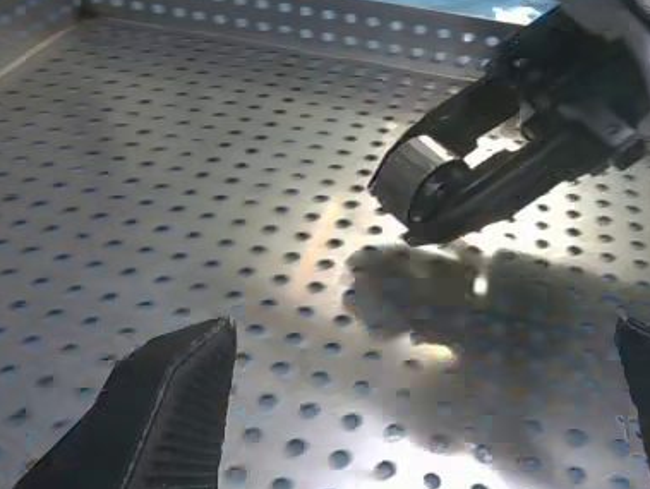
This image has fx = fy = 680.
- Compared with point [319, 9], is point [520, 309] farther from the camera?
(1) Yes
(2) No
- (2)
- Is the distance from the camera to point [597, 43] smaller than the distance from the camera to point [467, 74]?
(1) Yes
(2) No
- (1)
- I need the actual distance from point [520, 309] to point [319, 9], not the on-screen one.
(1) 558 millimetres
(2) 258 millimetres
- (2)
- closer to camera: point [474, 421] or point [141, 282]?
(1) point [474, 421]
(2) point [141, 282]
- (1)
